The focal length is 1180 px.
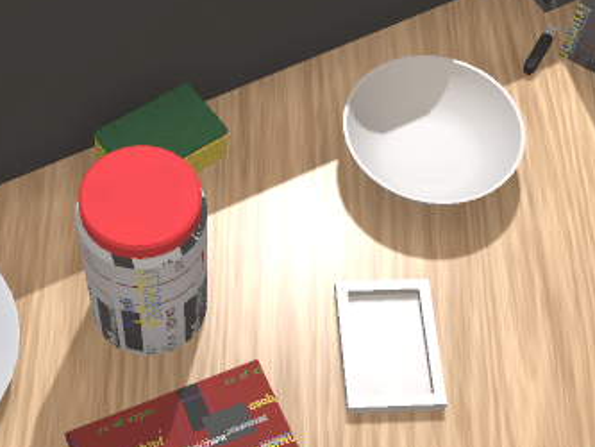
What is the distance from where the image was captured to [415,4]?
100.0 cm

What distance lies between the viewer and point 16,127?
855 mm

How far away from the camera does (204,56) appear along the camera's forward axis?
904 mm

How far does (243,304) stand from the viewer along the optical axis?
2.823 ft

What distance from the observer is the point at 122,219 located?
2.350ft

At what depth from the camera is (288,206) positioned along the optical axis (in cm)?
90.7

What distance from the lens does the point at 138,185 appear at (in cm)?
73.0

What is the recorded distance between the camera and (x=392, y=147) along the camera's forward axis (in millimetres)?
937
